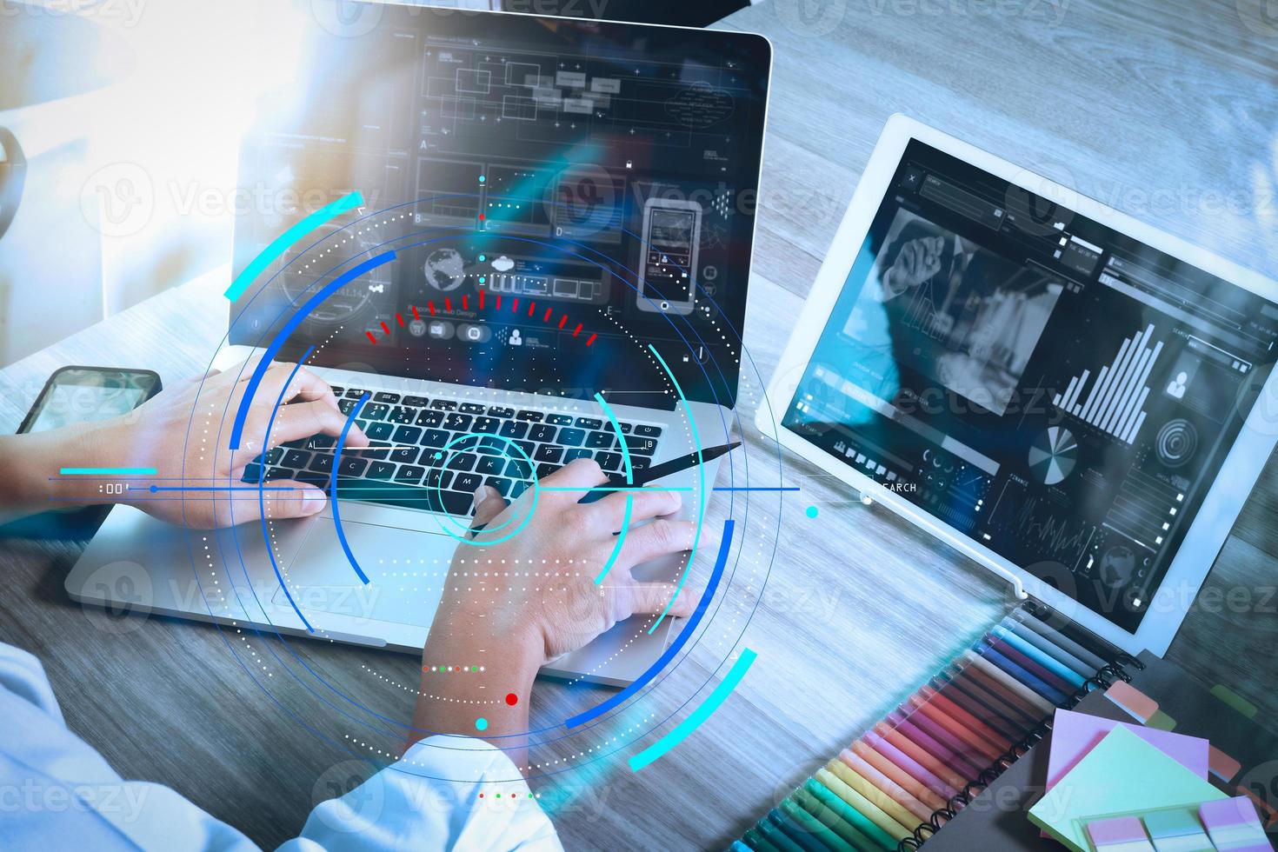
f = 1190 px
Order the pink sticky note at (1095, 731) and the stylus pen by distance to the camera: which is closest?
The pink sticky note
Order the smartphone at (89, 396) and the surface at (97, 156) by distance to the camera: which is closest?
The smartphone at (89, 396)
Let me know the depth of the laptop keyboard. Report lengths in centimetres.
70.4cm
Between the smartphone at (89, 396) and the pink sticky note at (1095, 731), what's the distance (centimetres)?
61.4cm
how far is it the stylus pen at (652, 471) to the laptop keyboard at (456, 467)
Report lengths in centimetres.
11.6cm
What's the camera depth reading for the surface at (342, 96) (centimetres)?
74.0cm
